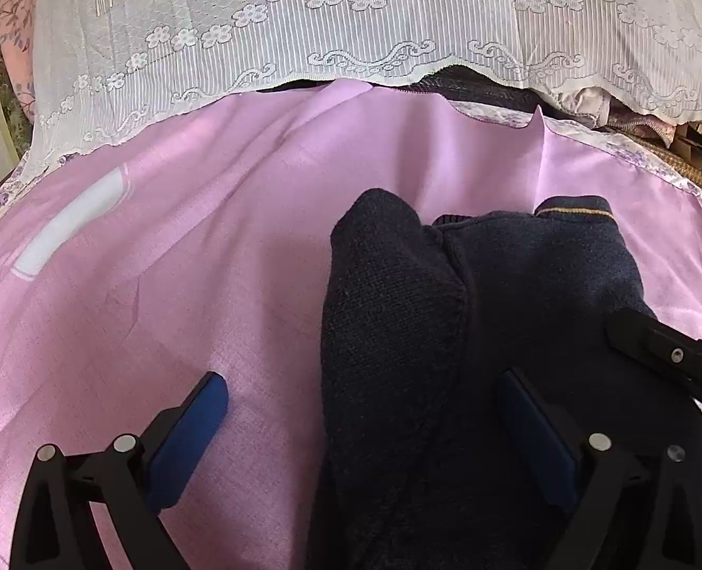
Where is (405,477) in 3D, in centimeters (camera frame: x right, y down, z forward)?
(1.6, 5.6, 8.2)

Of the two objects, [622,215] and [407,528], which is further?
[622,215]

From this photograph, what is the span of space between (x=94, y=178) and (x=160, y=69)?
0.225 m

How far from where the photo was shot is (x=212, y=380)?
0.336 feet

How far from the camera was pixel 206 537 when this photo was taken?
7.6 centimetres

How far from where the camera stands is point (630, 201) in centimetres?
21.7

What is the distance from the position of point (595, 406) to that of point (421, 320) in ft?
0.244

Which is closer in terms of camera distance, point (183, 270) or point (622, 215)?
point (183, 270)

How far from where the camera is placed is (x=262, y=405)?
0.367 ft

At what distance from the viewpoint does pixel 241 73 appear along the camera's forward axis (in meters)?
0.387

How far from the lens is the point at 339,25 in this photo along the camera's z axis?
0.348m

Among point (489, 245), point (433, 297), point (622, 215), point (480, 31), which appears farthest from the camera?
point (480, 31)

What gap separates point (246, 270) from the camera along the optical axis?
158 millimetres

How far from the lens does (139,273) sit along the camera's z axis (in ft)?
0.575

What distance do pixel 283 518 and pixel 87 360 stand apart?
13.5 cm

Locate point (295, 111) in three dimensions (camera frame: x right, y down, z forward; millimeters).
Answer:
(-58, -176, 295)

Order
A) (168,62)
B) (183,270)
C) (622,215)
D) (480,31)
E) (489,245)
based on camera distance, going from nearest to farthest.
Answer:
(489,245) < (183,270) < (622,215) < (480,31) < (168,62)

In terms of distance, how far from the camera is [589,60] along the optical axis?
28.1 cm

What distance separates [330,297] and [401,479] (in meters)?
0.064

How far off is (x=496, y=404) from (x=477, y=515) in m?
0.040

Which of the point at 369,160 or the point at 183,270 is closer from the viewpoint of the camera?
the point at 183,270

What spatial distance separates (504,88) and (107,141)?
65.3 cm

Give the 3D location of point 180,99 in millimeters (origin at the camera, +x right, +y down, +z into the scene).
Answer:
(-272, -293, 401)
